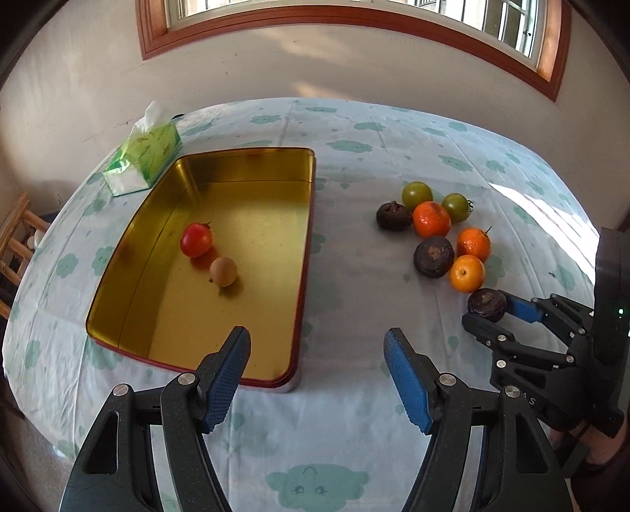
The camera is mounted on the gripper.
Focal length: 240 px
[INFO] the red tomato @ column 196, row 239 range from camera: 20.3 centimetres
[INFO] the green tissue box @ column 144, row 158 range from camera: 26.7 centimetres
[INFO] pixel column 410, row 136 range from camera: 38.6 centimetres
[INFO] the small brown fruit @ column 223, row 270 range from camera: 19.0 centimetres
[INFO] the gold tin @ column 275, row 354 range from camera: 17.3 centimetres
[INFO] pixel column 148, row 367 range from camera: 15.7 centimetres
